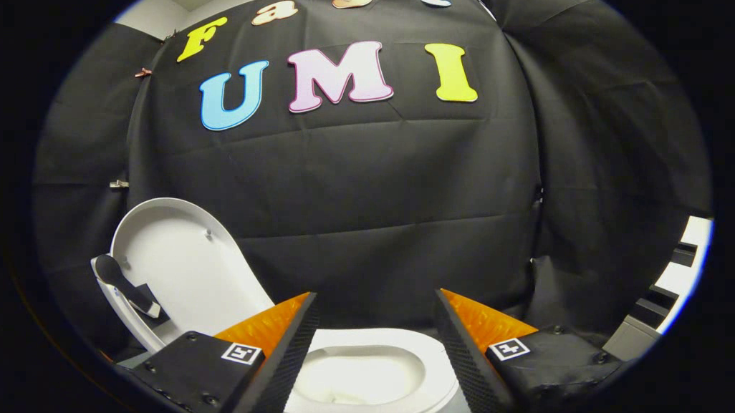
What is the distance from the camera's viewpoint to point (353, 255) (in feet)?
2.63

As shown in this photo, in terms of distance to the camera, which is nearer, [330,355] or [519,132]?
[330,355]

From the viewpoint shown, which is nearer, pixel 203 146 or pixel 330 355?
pixel 330 355

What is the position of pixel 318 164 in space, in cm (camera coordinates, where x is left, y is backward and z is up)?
(16.5, -74.8, 16.0)

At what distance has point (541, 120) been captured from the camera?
706mm

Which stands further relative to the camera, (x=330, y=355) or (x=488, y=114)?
(x=488, y=114)

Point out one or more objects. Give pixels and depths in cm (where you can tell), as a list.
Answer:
- open bowl (355,379)
- small square marker tag (241,353)
- white toilet seat (417,349): 36.9 cm
- white toilet lid (187,268): 32.2 cm

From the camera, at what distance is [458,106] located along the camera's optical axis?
72.8 centimetres

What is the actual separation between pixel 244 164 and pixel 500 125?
98.5cm

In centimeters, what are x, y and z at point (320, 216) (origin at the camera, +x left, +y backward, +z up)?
(16.0, -77.6, -4.0)

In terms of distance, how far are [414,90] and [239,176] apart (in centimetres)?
72.7

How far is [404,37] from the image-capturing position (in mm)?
673

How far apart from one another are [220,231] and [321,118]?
1.741 feet

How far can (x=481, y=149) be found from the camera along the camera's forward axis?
75.5 centimetres

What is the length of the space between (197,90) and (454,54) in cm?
113.3

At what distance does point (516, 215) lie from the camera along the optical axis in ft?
2.63

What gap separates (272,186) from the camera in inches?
29.70

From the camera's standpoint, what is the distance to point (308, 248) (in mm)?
792
